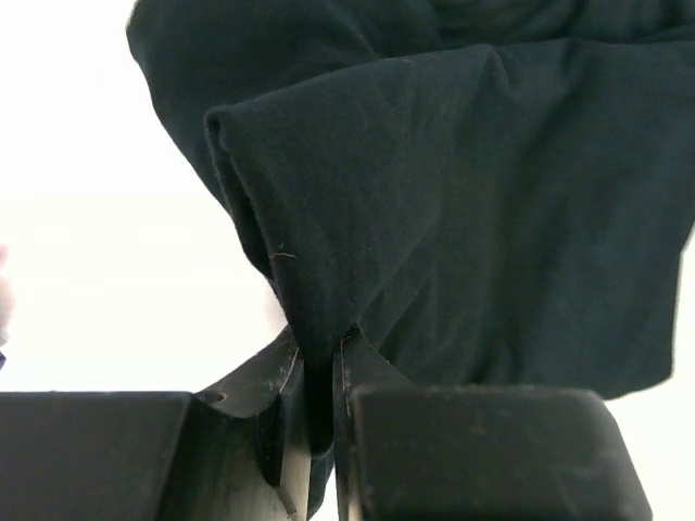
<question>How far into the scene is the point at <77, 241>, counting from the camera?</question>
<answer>It's about 0.195m away.</answer>
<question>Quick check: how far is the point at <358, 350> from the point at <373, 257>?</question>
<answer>Roughly 0.052m.</answer>
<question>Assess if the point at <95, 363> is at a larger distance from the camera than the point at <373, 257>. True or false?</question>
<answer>True</answer>
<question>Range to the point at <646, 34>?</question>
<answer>Looks like 0.214m.</answer>
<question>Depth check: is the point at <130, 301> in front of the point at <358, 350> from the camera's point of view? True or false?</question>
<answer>False</answer>
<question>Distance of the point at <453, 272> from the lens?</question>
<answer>Roughly 0.216m.</answer>
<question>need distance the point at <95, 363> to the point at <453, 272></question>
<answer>~0.189m</answer>
